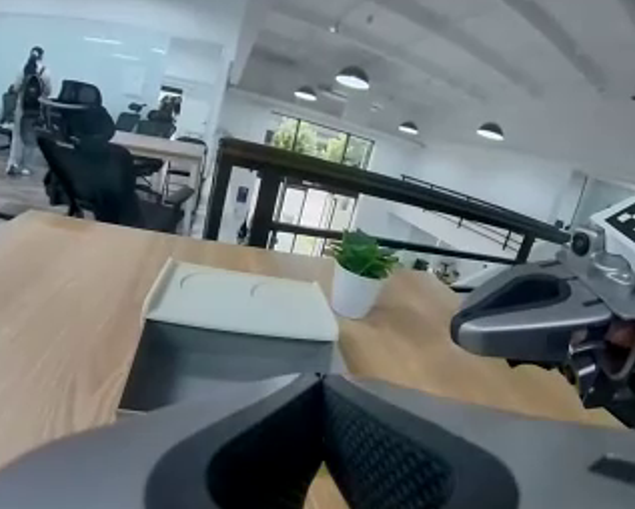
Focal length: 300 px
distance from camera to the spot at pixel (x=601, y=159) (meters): 4.80
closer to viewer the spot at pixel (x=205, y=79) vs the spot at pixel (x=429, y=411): spot at pixel (x=429, y=411)
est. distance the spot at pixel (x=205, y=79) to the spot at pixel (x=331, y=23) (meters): 2.32
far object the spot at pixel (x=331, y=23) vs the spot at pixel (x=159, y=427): spot at pixel (x=331, y=23)
